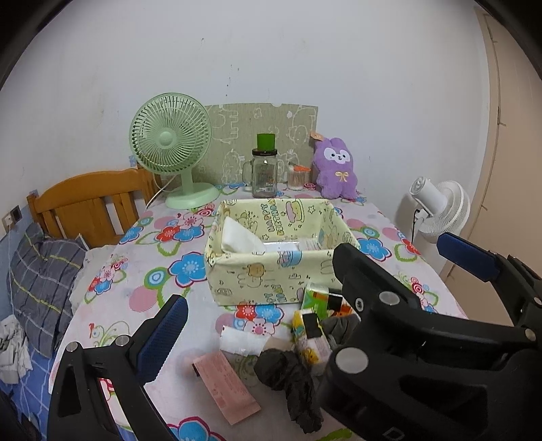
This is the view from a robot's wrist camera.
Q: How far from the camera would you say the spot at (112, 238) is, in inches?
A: 28.9 in
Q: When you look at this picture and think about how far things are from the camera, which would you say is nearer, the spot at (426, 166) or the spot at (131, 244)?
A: The spot at (131, 244)
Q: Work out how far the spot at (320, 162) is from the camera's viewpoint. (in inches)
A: 24.2 in
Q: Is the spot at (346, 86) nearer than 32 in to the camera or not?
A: Yes
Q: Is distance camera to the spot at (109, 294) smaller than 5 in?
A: No
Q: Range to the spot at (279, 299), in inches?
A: 11.0 in
